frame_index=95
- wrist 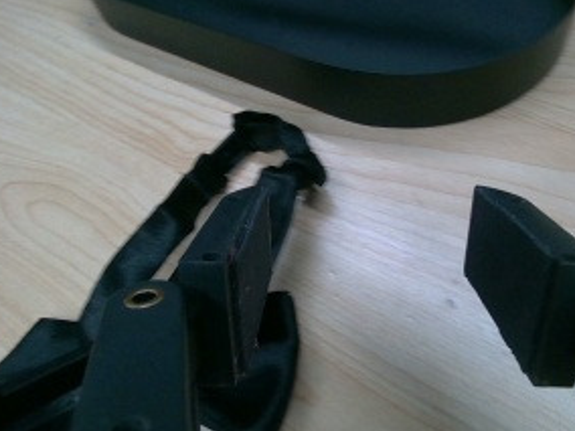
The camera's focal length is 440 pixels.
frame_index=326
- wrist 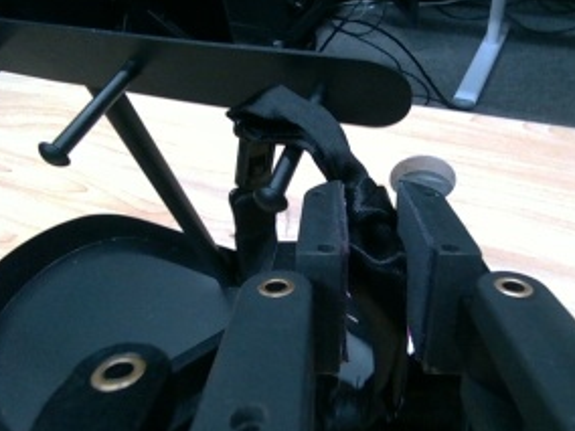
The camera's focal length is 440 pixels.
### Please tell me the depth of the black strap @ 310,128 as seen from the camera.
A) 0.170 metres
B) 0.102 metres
B

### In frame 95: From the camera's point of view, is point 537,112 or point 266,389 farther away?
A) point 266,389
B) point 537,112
B

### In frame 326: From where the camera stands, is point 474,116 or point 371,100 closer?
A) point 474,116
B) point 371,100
B

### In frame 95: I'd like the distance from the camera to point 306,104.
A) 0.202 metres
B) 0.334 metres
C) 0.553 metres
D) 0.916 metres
A

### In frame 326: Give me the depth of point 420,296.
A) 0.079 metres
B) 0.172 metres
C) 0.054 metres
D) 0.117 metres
A

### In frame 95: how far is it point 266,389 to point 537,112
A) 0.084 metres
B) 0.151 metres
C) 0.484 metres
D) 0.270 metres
B

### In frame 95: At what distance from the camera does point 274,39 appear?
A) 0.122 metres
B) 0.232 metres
B

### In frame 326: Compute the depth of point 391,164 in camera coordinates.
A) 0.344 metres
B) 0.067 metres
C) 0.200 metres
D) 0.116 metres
A

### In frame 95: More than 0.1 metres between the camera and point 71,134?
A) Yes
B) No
A

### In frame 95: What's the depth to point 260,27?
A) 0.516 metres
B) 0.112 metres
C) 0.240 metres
C

